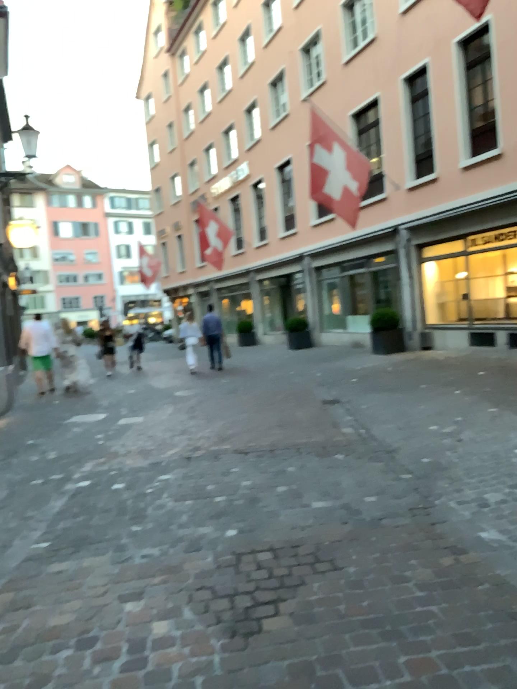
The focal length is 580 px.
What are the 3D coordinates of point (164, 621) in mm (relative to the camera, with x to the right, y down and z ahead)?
(-395, 1209, 2447)

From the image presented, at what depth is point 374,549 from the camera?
3.03 m

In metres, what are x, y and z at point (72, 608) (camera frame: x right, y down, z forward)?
(-0.85, 1.24, 2.64)

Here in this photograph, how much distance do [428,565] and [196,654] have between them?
1229mm

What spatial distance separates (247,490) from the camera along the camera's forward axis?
165 inches

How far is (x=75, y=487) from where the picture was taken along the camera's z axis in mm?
4594

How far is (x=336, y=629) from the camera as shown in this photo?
7.48ft

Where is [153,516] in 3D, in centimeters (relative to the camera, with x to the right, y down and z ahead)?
(-68, 118, 377)

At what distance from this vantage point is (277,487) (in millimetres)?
4219

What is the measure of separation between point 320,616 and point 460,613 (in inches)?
22.4

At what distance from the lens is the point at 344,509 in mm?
3684

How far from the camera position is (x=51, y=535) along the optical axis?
11.8 ft

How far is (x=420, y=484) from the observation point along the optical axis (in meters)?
4.06

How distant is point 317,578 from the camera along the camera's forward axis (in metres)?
2.73
